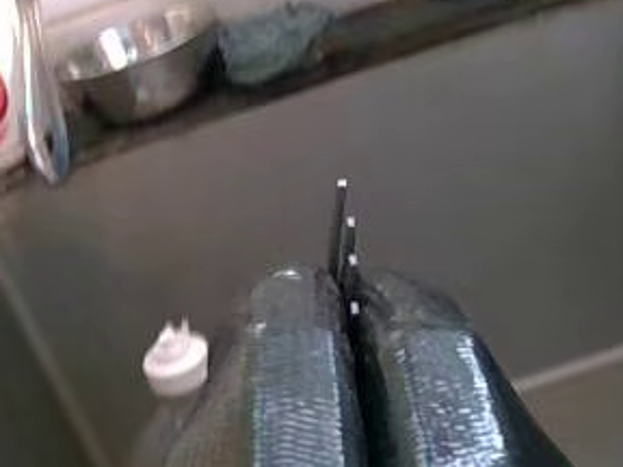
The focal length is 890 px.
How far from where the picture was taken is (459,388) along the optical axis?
0.224 feet

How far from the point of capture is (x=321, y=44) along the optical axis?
42.8 centimetres

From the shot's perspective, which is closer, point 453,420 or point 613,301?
point 453,420

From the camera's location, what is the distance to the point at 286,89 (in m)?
0.42

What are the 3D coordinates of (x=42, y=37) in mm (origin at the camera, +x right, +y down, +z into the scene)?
(-133, -97, 418)

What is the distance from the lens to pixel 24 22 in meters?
0.41

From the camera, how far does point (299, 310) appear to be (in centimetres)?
7.8

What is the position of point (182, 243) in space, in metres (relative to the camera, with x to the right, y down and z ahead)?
(-0.067, 0.005, 0.440)

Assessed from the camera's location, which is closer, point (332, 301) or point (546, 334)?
point (332, 301)

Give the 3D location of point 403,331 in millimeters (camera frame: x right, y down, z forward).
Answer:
(8, 9, 76)

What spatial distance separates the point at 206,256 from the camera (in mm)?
445

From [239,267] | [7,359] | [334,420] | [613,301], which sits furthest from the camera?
[613,301]

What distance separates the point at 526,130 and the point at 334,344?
394 millimetres

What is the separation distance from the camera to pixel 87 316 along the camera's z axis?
448 millimetres

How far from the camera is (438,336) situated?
0.07m

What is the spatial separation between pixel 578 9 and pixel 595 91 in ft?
0.15

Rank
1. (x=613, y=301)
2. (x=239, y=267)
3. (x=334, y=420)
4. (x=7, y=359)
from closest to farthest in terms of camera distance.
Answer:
1. (x=334, y=420)
2. (x=7, y=359)
3. (x=239, y=267)
4. (x=613, y=301)

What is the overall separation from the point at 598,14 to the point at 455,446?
0.40m

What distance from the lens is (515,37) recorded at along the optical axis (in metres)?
0.42

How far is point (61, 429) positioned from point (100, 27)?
0.21 m

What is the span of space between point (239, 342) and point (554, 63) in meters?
0.39

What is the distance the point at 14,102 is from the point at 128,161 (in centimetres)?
6.1
